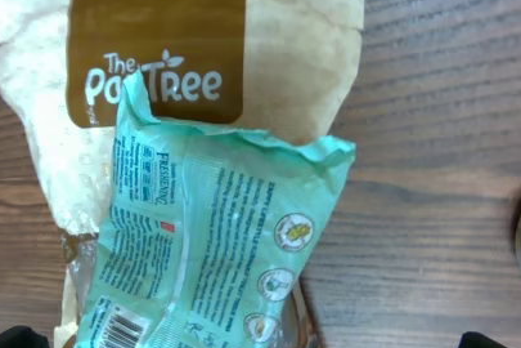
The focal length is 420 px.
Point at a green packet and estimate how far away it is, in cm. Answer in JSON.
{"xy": [227, 193], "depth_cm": 12.8}
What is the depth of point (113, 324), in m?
0.160
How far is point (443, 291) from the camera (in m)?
0.194
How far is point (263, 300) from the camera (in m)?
0.140
